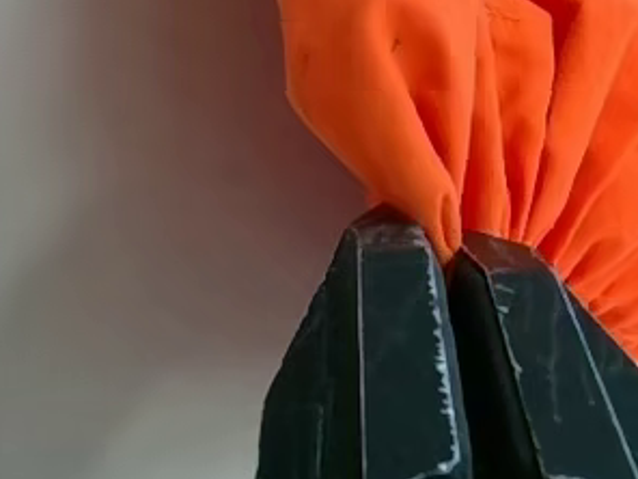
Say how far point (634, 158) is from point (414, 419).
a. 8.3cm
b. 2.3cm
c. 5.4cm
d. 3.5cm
a.
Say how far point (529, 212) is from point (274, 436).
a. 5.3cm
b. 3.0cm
a.
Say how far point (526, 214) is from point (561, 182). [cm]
0.9cm.
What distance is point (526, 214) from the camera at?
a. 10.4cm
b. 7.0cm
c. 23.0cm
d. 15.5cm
a.
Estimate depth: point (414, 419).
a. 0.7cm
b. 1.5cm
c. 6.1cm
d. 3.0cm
c.
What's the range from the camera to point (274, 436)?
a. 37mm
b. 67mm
b.
